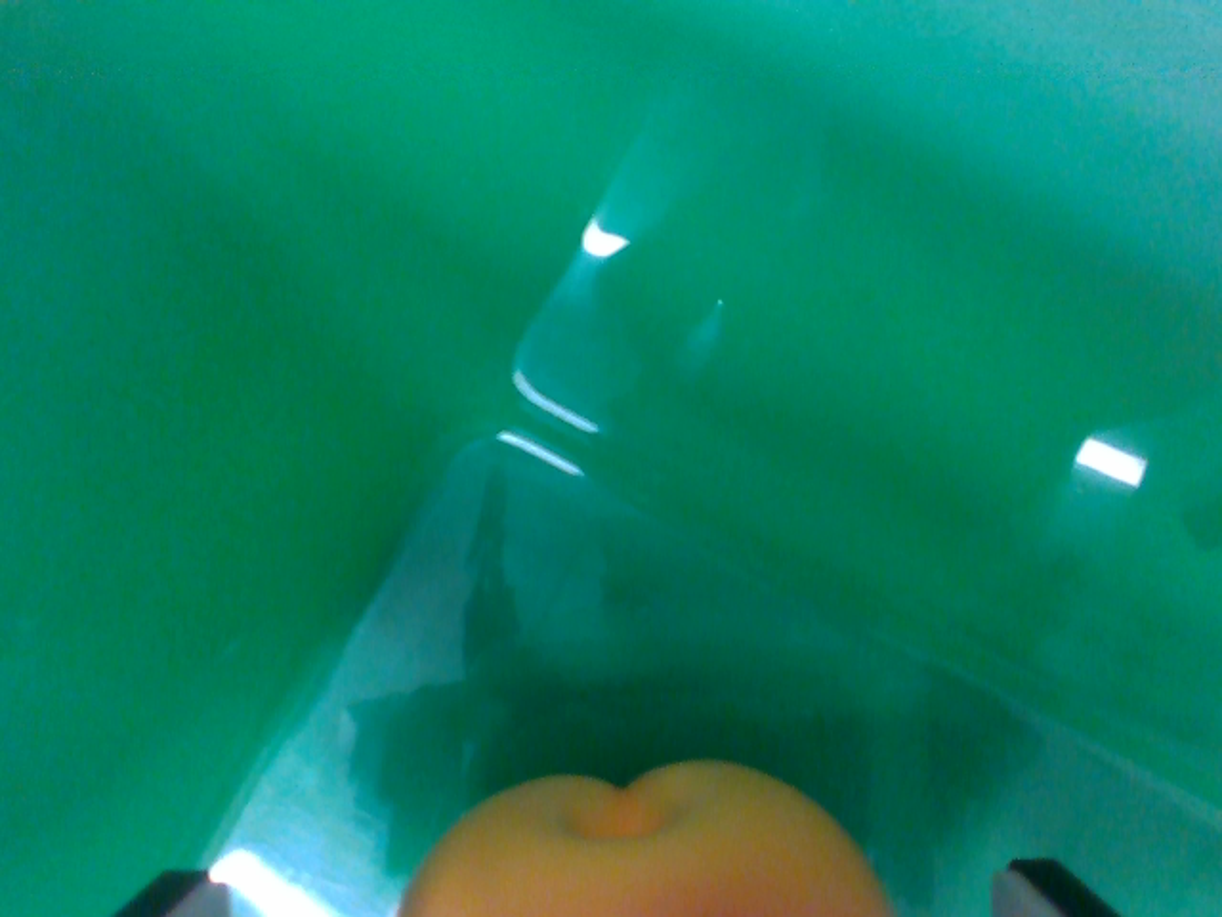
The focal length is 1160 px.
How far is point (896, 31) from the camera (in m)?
0.171
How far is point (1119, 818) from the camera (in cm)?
16.5
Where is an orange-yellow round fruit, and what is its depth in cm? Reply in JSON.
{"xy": [640, 841], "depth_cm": 13.0}
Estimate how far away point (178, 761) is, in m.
0.160
